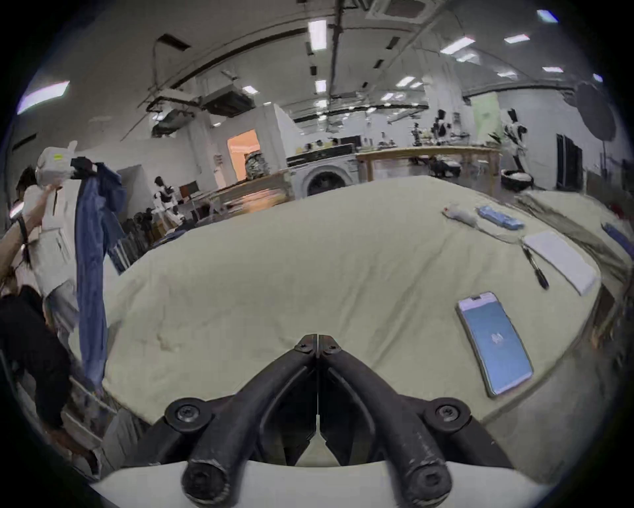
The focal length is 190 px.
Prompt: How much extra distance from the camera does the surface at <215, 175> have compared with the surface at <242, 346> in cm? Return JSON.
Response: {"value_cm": 512.7}

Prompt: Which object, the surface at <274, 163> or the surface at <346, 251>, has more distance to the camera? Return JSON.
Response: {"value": "surface at <274, 163>"}

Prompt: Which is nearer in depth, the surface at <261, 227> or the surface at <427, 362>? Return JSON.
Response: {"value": "surface at <427, 362>"}

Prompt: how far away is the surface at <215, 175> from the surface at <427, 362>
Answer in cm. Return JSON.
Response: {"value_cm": 690.1}

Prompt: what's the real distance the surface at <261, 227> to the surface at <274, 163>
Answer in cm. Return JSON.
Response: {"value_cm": 605.5}

